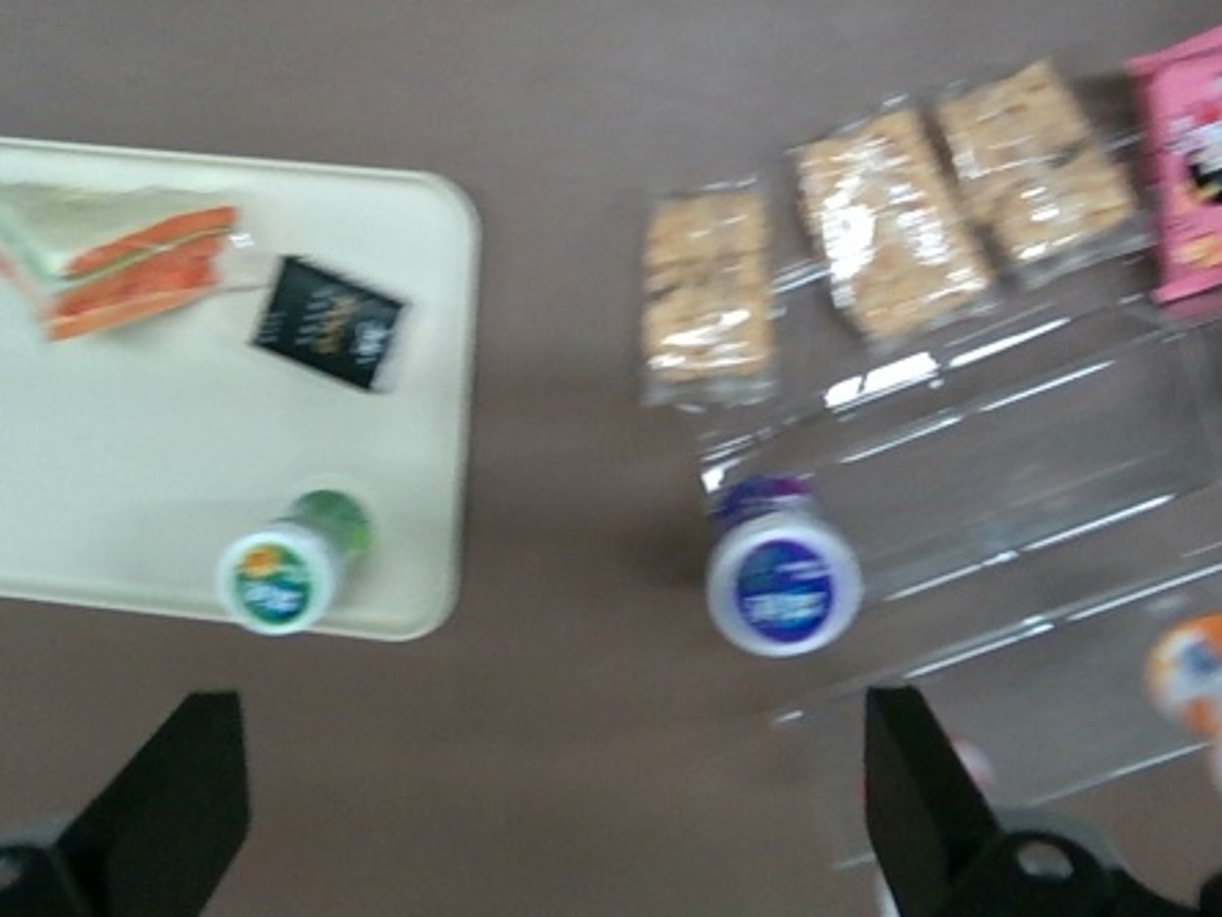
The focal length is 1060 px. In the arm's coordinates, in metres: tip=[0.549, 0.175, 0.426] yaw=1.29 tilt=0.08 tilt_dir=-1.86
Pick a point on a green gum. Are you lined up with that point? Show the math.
Green gum: at (284, 571)
Where the gripper would land: (675, 345)
Offset right in the picture ≈ -0.193 m
Offset up in the picture ≈ -0.106 m
Picture right, in the arm's axes = (cos(yaw), sin(yaw)) = (cos(1.29), sin(1.29)) = (0.277, 0.961)
Picture up, in the arm's axes = (-sin(yaw), cos(yaw)) = (-0.961, 0.277)
Move = offset right × picture right + offset up × picture up = -0.193 × (0.277, 0.961) + (-0.106) × (-0.961, 0.277) = (0.048, -0.215) m
Goal = tip + move = (0.549, 0.175) + (0.048, -0.215) = (0.597, -0.040) m
Length of the move = √(0.048² + (-0.215)²) = 0.220 m
Lined up (within 0.02 m)? 0.220 ≥ 0.02, so no
